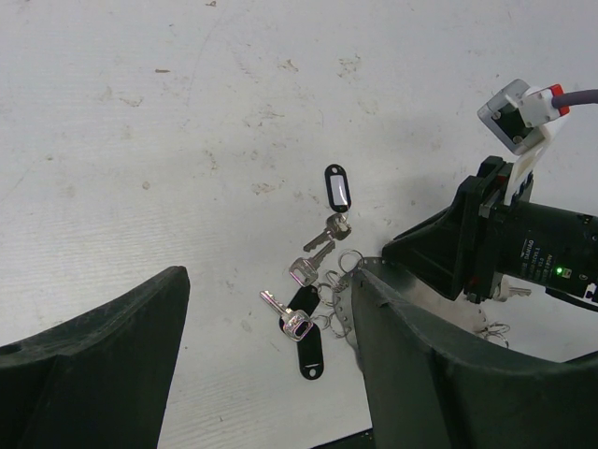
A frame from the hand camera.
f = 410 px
Direction in the image for moving the tiny metal key at pixel (338, 229) to the silver key at pixel (297, 326)? Select up or down.
A. up
B. down
Answer: B.
Seen in this image, does the tiny metal key at pixel (338, 229) lie right or left of the gripper?
A. left
B. right
Answer: B.
In this photo, is the gripper on the left or the right side of the silver key at pixel (297, 326)?
A. right
B. left
Answer: B.
Looking at this image, if the gripper moves 0.26 m forward, will the fingertips travel beyond the tiny metal key at pixel (338, 229)?
A. Yes
B. No
Answer: A.
